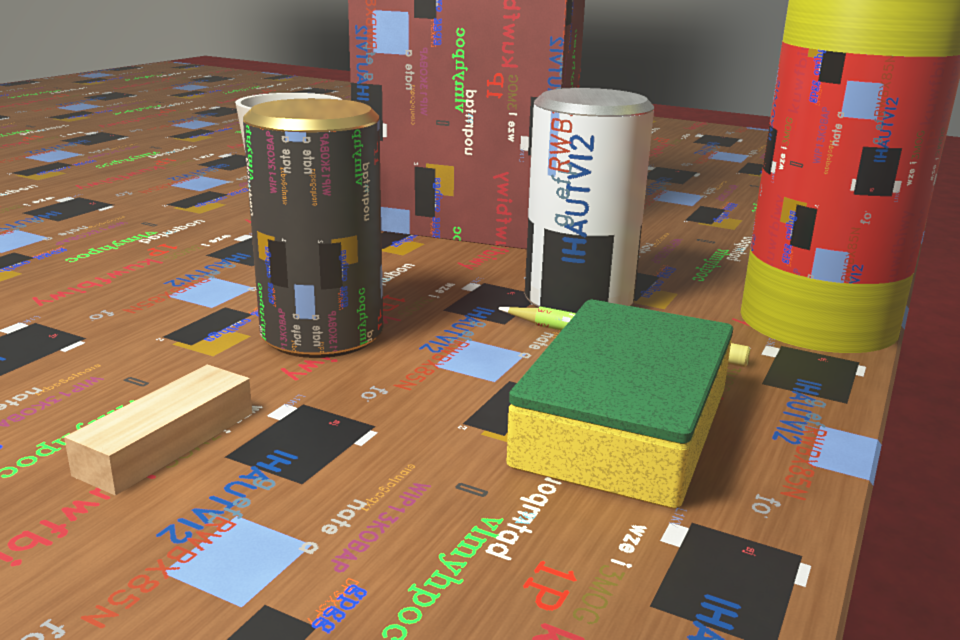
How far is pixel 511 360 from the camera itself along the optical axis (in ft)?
1.51

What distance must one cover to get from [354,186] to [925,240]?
274.6cm

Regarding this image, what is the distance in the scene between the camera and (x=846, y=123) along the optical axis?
43.7 centimetres

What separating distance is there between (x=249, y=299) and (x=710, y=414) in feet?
0.92

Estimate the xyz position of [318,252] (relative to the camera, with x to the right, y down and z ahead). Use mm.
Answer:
(-78, -33, 431)

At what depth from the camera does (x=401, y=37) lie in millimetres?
594

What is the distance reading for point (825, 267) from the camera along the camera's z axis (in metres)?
0.47

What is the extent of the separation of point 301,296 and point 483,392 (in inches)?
4.02

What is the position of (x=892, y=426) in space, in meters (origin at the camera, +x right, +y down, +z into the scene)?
(0.781, 0.202, 1.683)

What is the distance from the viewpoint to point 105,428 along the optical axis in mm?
354

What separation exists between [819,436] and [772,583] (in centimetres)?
11.2

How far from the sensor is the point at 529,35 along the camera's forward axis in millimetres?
568

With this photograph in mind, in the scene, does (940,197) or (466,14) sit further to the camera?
(940,197)

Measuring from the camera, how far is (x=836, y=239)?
1.502 feet

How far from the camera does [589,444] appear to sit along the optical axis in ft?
1.14

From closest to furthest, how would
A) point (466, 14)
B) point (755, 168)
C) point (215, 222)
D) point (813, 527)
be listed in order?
point (813, 527) → point (466, 14) → point (215, 222) → point (755, 168)

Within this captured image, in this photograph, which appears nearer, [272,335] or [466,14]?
[272,335]
